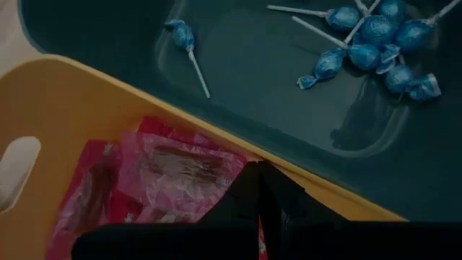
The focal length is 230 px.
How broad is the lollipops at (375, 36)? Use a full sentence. Measured across, the lollipops at (375, 36) comes to 27 mm.
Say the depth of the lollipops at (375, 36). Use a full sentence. The lollipops at (375, 36) is at a depth of 195 mm.
